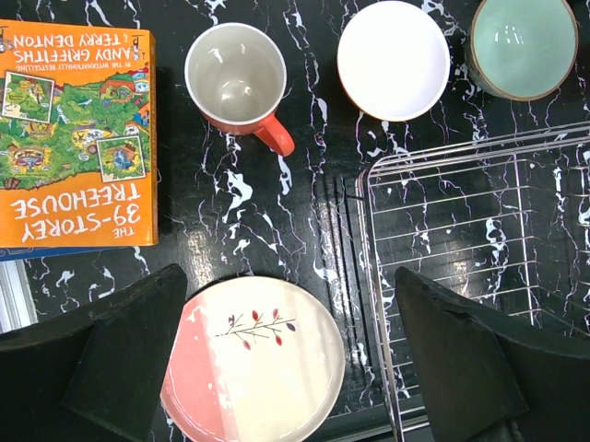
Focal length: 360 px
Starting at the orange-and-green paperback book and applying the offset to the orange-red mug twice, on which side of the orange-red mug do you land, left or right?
right
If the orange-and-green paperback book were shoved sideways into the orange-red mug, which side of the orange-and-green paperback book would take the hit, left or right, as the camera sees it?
right
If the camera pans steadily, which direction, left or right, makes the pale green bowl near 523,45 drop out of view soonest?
left
